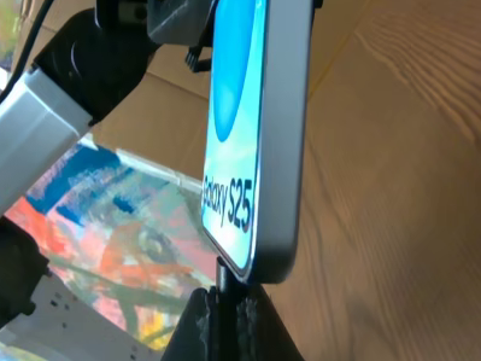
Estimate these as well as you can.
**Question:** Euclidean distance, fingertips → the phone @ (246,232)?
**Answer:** 34 mm

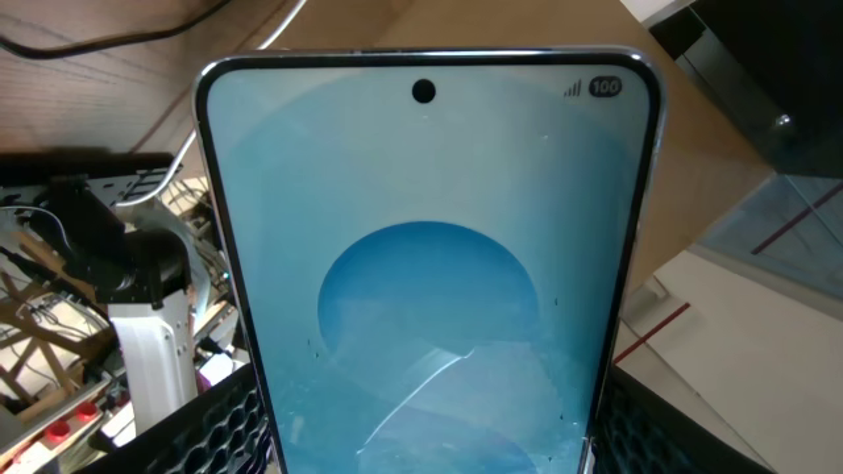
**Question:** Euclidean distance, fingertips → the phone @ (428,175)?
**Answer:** 50 mm

